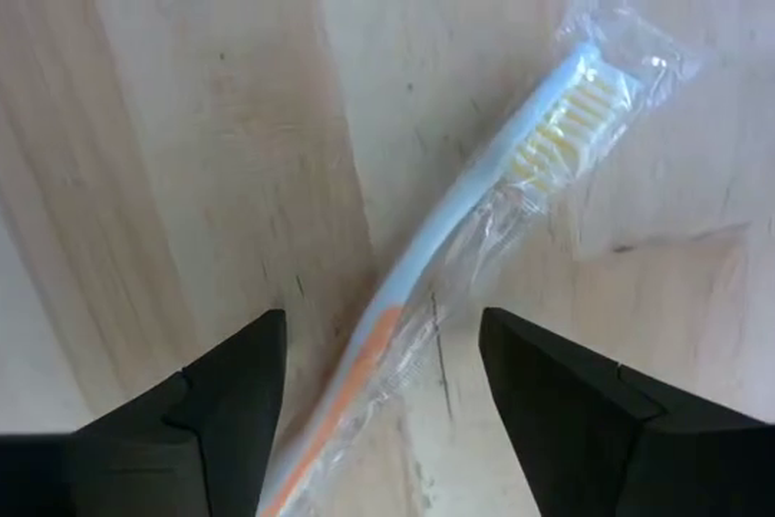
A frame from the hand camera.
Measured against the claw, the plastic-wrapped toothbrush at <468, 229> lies right.
